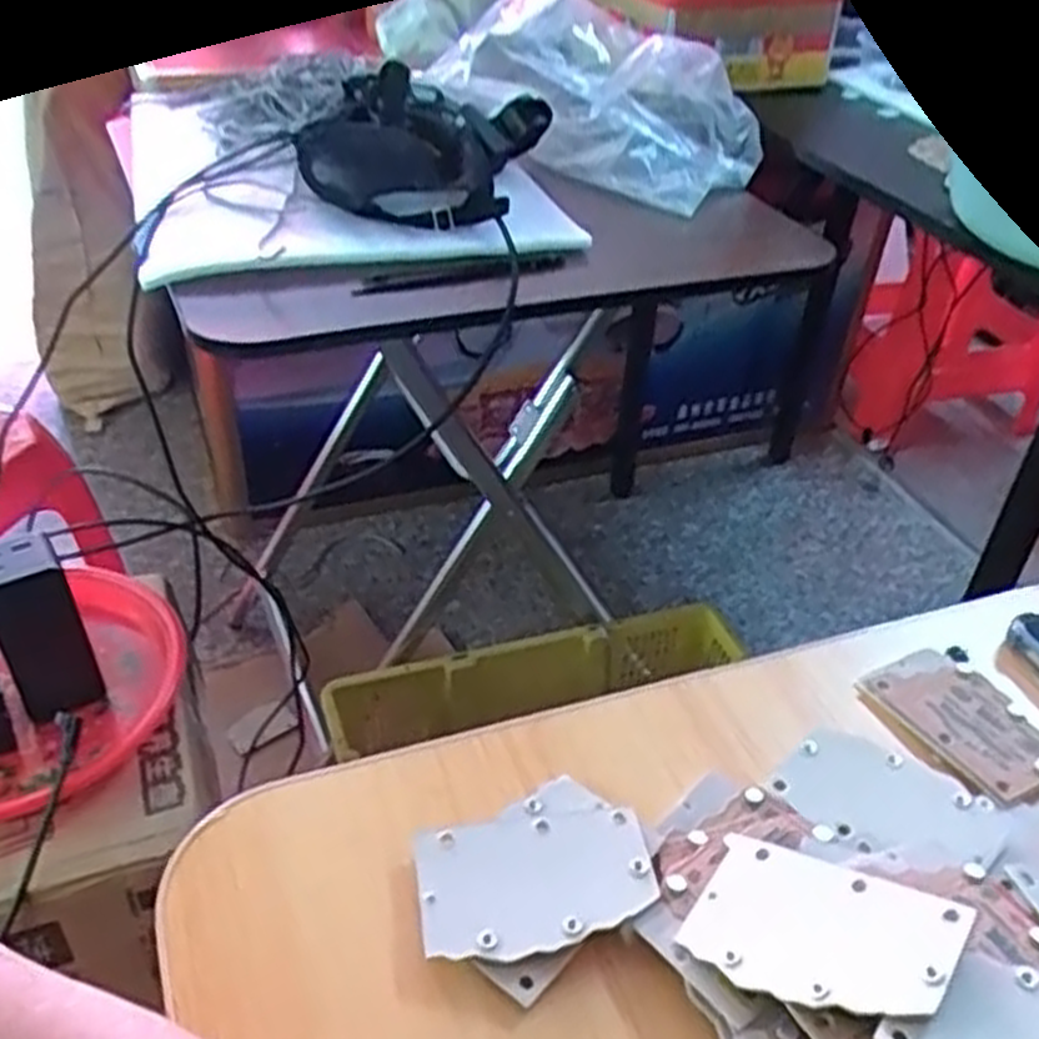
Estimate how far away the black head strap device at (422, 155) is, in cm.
94.5
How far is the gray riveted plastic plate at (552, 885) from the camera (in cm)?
36.7
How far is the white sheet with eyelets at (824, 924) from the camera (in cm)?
33.5
